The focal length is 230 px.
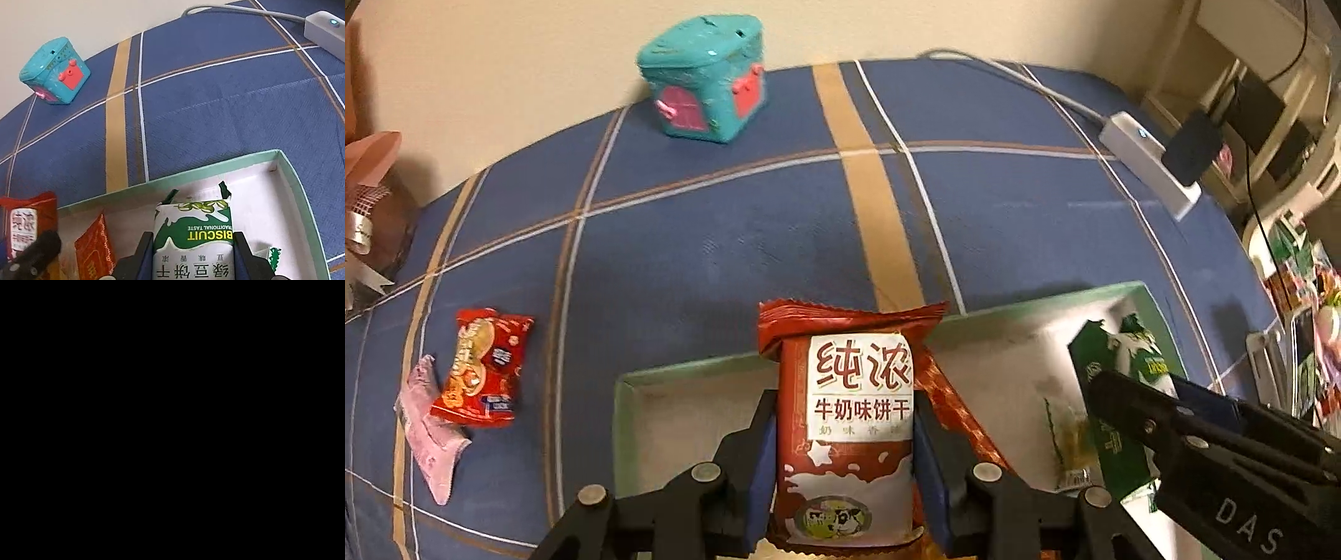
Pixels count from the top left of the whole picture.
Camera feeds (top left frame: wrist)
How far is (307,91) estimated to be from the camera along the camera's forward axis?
199 mm

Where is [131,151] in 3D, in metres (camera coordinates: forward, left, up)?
(0.229, 0.041, -0.011)

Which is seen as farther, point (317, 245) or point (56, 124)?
point (56, 124)

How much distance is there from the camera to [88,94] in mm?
319

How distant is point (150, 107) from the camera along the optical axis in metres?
0.251

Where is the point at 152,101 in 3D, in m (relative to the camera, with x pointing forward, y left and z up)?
(0.254, 0.022, 0.043)

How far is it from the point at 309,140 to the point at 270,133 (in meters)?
0.036

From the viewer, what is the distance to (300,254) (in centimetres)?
12.6

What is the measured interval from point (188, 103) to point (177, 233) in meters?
0.158

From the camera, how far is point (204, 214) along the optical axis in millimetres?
106

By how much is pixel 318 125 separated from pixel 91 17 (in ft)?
1.208

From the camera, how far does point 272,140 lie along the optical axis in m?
0.184

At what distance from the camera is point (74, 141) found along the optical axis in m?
0.271

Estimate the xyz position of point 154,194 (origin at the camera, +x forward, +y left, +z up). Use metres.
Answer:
(0.180, 0.014, -0.043)

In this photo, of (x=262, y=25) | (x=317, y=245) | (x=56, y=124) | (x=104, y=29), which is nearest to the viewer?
(x=317, y=245)

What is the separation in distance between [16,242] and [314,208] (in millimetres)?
224

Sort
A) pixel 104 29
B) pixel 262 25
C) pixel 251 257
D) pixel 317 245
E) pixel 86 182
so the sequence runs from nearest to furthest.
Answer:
1. pixel 251 257
2. pixel 317 245
3. pixel 86 182
4. pixel 262 25
5. pixel 104 29

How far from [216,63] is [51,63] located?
219mm

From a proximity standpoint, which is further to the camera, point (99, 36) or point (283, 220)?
point (99, 36)

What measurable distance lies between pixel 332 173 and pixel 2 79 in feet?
1.831

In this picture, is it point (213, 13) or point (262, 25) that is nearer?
point (262, 25)

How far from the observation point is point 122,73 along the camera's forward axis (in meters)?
0.312

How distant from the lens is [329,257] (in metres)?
0.119
